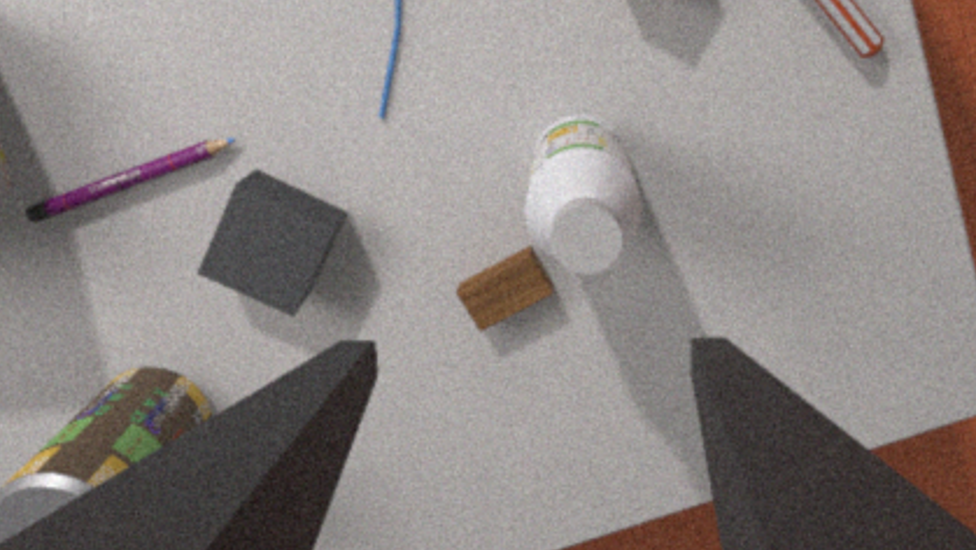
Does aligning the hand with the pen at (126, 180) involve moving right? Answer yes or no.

No

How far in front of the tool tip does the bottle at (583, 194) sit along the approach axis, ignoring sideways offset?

24.2 cm

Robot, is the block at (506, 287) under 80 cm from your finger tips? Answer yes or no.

Yes

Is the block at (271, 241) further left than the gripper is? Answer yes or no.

Yes

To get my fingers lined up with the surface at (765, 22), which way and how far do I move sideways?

10.4 cm to the right

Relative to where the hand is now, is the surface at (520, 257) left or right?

Left

